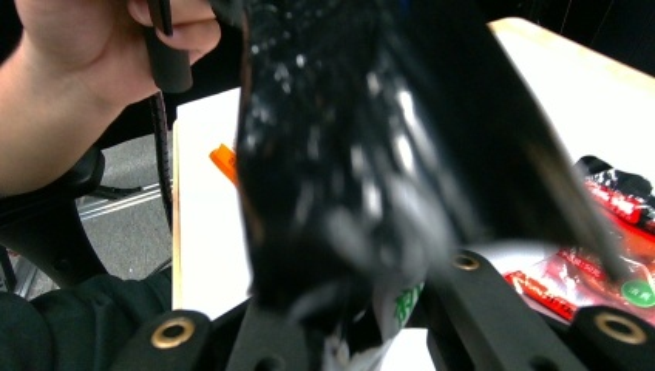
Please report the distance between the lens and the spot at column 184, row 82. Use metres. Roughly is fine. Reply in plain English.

The spot at column 184, row 82 has a depth from the camera of 0.22 m.

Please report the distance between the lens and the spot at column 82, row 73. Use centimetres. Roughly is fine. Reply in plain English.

Looking through the camera, the spot at column 82, row 73 is about 21 cm away.

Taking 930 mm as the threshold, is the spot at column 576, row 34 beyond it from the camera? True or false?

True

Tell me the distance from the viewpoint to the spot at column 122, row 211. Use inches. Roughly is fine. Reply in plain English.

In this image, the depth of the spot at column 122, row 211 is roughly 52 in.

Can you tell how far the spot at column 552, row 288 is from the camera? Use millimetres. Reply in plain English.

Measured from the camera, the spot at column 552, row 288 is 229 mm away.

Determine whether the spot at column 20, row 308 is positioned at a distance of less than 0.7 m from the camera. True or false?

True

